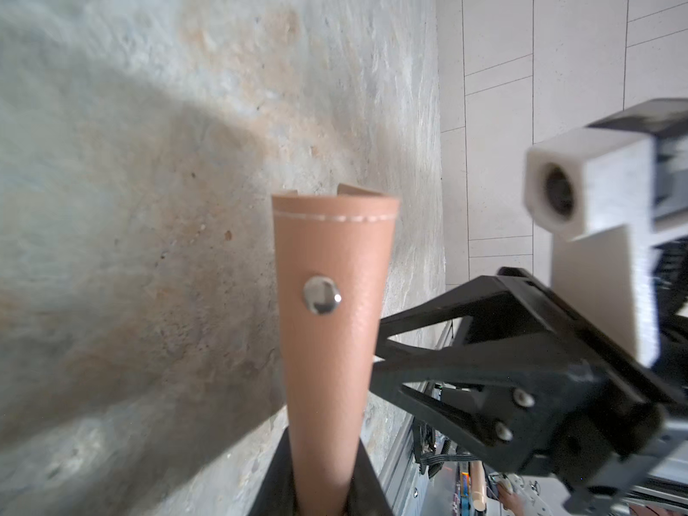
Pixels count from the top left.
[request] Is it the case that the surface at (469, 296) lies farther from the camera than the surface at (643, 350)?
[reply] yes
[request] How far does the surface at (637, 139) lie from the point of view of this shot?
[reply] ~0.097 metres
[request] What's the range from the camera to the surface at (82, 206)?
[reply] ~0.071 metres
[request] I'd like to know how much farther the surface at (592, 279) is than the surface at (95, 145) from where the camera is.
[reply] ~0.058 metres
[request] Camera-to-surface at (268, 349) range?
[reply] ~0.132 metres
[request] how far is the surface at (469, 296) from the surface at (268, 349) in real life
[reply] ~0.108 metres
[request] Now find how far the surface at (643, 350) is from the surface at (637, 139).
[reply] ~0.078 metres
